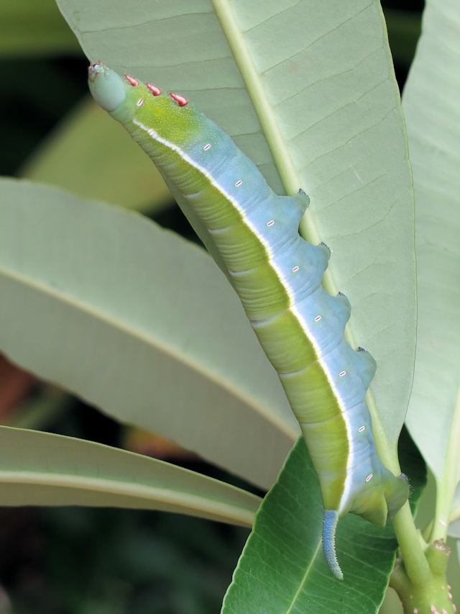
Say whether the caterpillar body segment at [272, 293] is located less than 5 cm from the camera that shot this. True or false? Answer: false
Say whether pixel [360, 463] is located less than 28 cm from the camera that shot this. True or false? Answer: true
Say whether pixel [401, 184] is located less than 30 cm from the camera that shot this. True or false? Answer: true
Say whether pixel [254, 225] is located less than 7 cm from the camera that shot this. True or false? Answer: false
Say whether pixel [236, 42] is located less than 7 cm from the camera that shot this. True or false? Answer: false
